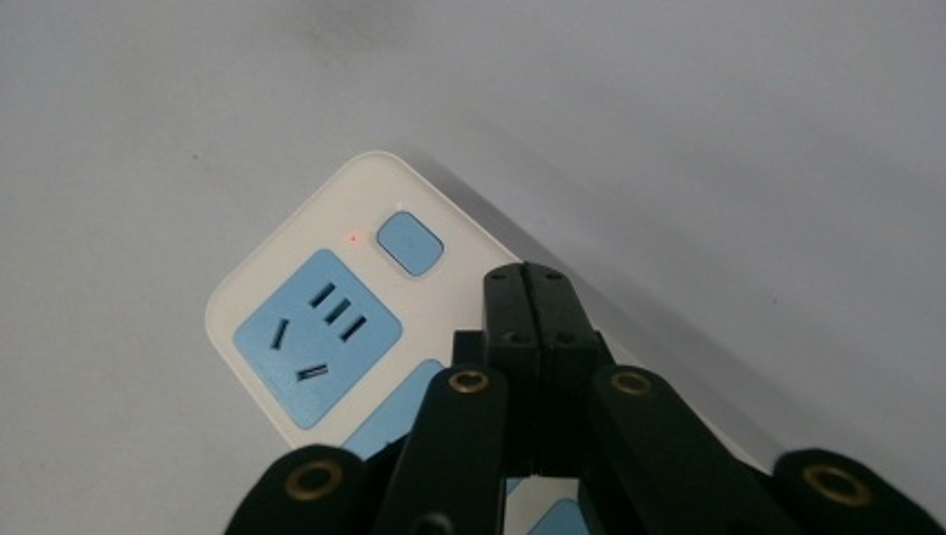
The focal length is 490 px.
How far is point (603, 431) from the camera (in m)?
0.064
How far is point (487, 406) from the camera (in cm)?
6.5
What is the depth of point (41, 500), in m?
0.152
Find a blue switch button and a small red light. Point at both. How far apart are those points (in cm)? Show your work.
Blue switch button: pixel (409, 241), depth: about 12.4 cm
Small red light: pixel (351, 237), depth: about 12.7 cm
Difference across the image: about 1.6 cm
Depth difference = 12.7 - 12.4 = 0.3 cm
Distance = sqrt(difference across the image^2 + depth difference^2) = sqrt(1.6^2 + 0.3^2) = 1.6 cm
